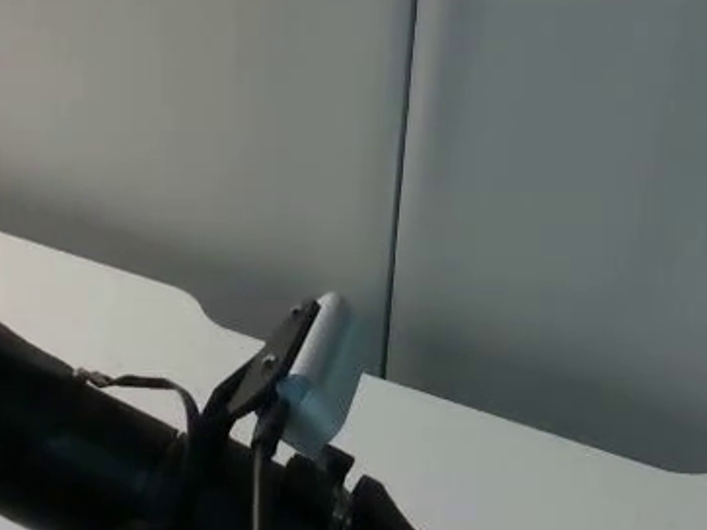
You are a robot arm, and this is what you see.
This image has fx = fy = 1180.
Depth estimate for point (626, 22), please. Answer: Roughly 67.9 centimeters
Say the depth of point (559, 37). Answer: Roughly 70.2 centimeters
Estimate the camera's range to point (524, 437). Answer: Roughly 76.2 centimeters
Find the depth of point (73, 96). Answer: Roughly 90.8 centimeters
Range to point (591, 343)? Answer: Roughly 79.4 centimeters
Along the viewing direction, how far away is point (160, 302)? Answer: Roughly 87.1 centimeters
